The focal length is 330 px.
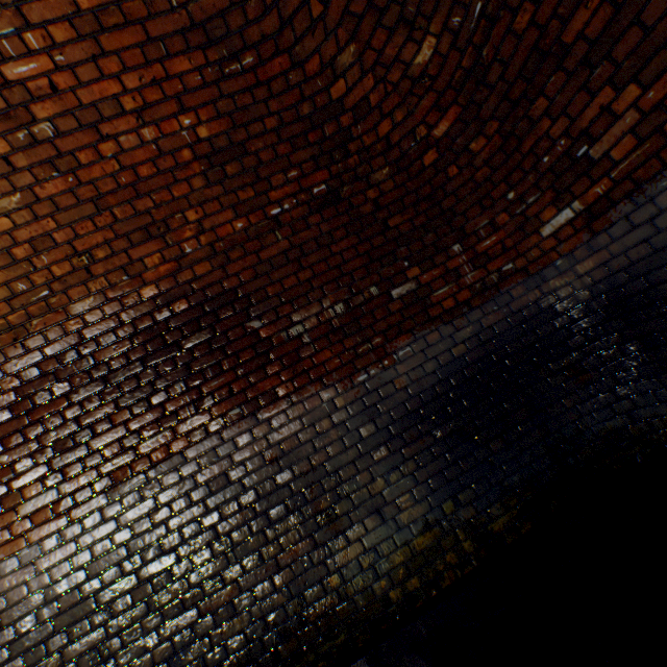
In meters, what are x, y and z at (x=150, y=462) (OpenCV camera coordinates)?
(-1.29, 0.91, 2.36)

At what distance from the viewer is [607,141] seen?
1964 mm

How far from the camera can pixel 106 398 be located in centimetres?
241

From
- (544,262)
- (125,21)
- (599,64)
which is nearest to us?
(599,64)

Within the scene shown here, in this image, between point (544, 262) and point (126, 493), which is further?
point (544, 262)

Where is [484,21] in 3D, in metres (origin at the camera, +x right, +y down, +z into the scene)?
(0.92, -1.90, 2.03)

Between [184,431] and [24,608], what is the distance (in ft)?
4.56

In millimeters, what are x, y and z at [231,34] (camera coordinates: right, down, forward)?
(-652, -1917, 2141)

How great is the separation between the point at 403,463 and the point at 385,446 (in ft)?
0.59

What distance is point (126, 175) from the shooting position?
228cm

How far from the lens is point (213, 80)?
7.32ft

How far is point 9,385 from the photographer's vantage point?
233cm

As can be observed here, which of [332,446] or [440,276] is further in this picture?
[440,276]

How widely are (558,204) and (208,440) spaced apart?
3030mm

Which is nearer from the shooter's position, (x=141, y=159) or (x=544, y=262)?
(x=141, y=159)

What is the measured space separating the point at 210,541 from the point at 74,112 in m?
2.88

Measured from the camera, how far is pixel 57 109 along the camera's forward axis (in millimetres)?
2010

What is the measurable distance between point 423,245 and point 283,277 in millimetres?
1217

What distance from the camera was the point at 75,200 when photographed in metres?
2.23

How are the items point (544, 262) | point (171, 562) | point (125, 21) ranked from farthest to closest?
point (544, 262) → point (171, 562) → point (125, 21)

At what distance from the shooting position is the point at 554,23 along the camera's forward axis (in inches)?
72.2

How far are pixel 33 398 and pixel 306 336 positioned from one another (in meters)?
1.97

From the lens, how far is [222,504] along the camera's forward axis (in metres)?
2.32
